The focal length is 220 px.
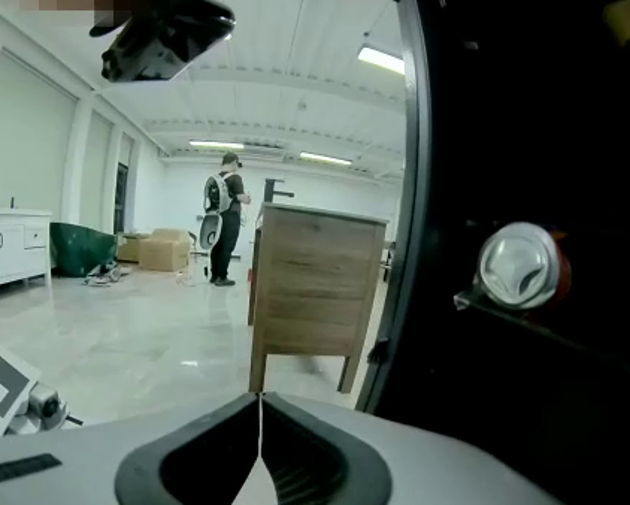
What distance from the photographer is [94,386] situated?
0.535m

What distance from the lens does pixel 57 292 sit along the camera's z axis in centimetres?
129.6

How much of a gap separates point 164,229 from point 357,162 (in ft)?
13.473

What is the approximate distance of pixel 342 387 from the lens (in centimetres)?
87.6

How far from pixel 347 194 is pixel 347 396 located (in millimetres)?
4508

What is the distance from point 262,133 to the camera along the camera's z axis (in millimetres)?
4356

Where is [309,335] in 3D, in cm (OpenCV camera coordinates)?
(-1.3, 30.9, 82.3)

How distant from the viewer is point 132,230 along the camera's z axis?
3.861 meters

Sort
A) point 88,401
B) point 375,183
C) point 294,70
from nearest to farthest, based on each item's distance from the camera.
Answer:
point 88,401
point 294,70
point 375,183

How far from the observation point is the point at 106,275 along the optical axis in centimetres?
192.0

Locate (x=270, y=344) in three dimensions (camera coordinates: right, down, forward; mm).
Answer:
(-157, 341, 792)

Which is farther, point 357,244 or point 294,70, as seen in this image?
point 294,70

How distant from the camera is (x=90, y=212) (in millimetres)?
2732

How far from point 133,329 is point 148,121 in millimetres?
4701

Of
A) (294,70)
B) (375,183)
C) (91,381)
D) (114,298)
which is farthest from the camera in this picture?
(375,183)

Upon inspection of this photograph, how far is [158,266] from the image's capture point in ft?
9.877

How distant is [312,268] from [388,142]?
15.729 feet

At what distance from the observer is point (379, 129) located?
13.745ft

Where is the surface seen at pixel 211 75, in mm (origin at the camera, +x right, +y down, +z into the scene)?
(-1299, -2534, 2595)

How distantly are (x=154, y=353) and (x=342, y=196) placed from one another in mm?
4598

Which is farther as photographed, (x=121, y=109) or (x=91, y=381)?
(x=121, y=109)

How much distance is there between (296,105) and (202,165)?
2.418 m

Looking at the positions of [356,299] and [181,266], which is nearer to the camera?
[356,299]
